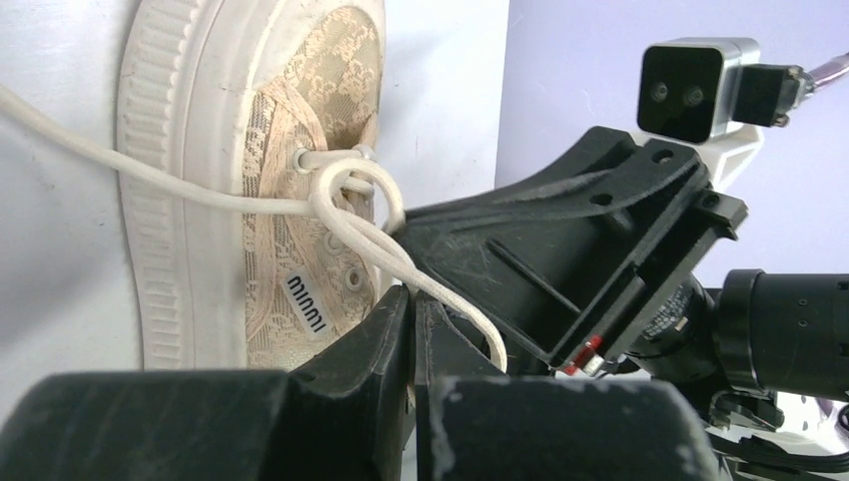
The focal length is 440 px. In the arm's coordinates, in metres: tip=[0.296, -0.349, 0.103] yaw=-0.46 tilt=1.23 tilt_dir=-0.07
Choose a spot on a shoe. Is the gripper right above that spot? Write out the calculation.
Shoe: at (248, 87)
Where the gripper would land: (333, 274)
Offset right in the image ≈ -0.002 m
Offset up in the image ≈ 0.065 m
Image right, in the arm's axes = (cos(yaw), sin(yaw)) = (cos(-0.46), sin(-0.46)) = (0.896, -0.444)
Image up, in the arm's axes = (-sin(yaw), cos(yaw)) = (0.444, 0.896)
Move = offset right × image right + offset up × image up = -0.002 × (0.896, -0.444) + 0.065 × (0.444, 0.896) = (0.027, 0.059) m
Goal = tip + move = (0.296, -0.349) + (0.027, 0.059) = (0.323, -0.290) m
Distance to move = √(0.027² + 0.059²) = 0.065 m
Lined up (within 0.02 m)? 0.065 ≥ 0.02, so no
